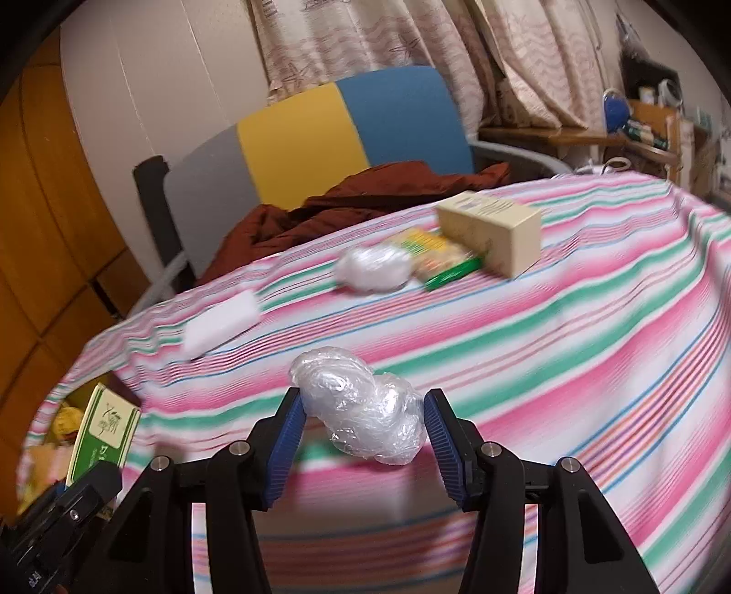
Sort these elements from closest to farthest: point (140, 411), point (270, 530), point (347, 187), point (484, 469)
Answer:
point (484, 469), point (270, 530), point (140, 411), point (347, 187)

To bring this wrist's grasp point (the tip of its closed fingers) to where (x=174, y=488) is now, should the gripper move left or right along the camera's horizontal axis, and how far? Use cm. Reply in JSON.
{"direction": "left", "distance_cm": 5.6}

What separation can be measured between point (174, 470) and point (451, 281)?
23.5 centimetres

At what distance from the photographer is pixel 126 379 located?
0.966 feet

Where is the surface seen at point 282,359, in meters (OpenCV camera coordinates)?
(-0.066, 0.032, 0.222)

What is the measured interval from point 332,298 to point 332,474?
171 mm

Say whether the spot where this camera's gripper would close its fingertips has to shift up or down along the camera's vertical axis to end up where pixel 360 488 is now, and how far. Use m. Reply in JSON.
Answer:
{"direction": "down", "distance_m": 0.049}

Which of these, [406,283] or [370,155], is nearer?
[406,283]

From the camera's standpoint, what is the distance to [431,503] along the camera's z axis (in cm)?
10.9

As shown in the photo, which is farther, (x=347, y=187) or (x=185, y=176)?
(x=185, y=176)

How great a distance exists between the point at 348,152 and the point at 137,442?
0.92m

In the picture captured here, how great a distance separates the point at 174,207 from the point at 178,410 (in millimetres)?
989

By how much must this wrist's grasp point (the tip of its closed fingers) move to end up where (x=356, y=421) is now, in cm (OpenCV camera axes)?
(-0.4, 0.5, -1.9)

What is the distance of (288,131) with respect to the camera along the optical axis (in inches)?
29.82

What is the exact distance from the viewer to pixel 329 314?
0.25 m

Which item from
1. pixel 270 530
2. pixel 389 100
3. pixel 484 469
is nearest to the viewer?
pixel 484 469

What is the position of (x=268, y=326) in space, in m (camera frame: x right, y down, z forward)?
(-0.093, 0.006, 0.265)

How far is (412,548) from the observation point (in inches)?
3.72

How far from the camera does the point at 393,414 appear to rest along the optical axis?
0.11 metres

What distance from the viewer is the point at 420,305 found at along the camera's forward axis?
22.5 centimetres

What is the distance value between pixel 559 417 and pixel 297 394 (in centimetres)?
13.4

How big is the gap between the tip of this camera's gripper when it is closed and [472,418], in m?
0.06

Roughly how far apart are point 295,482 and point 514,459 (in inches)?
4.64

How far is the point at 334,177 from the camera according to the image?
2.738ft

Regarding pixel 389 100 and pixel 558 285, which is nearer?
pixel 558 285

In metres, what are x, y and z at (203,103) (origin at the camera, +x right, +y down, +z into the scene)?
(-0.685, -0.930, 0.784)

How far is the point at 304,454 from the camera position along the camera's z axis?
14.9 centimetres
